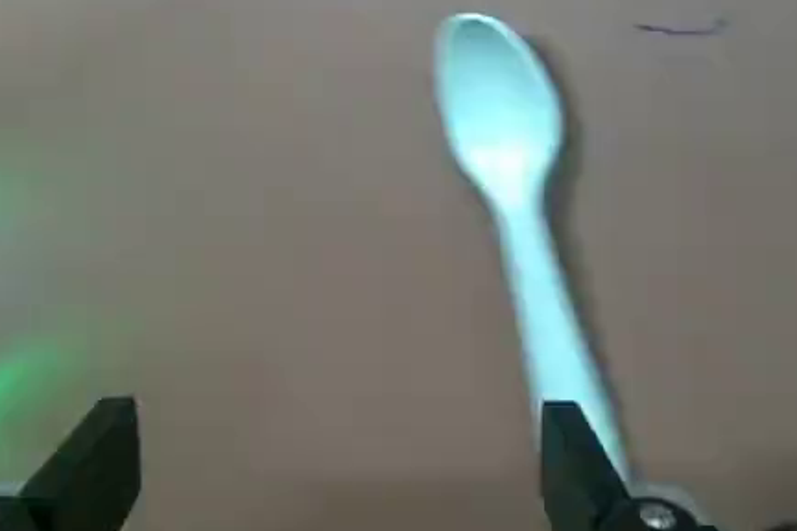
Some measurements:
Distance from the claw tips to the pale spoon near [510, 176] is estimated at 0.085 metres.
